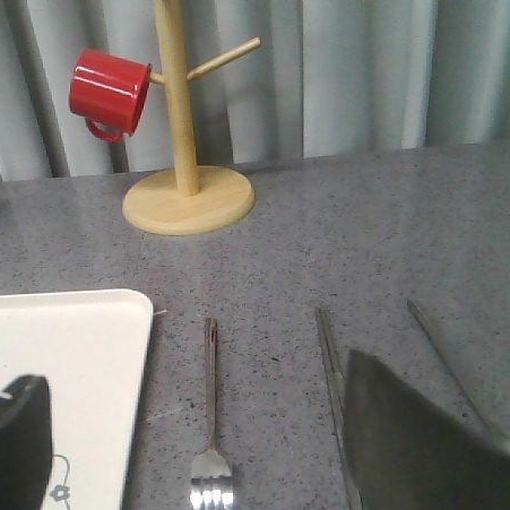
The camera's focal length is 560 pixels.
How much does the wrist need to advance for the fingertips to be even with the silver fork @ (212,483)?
161mm
